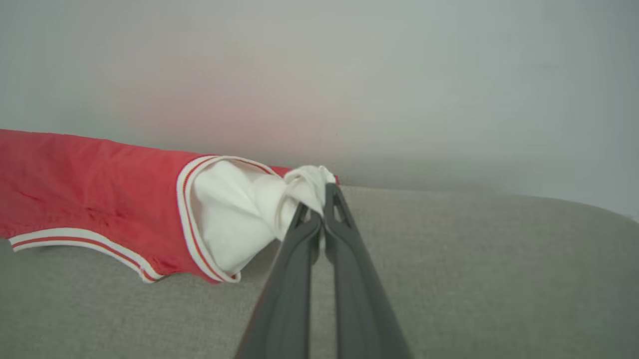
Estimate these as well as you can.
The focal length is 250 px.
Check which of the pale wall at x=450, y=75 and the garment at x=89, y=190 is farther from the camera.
The pale wall, by depth.
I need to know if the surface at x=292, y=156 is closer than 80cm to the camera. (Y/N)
Y
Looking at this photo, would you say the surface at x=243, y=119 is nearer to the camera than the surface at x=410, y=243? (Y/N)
N
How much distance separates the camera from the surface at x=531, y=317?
The camera is 17cm from the surface at x=531, y=317.
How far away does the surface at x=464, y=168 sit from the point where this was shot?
42cm or so.
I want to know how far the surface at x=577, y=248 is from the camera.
Its depth is about 21cm.
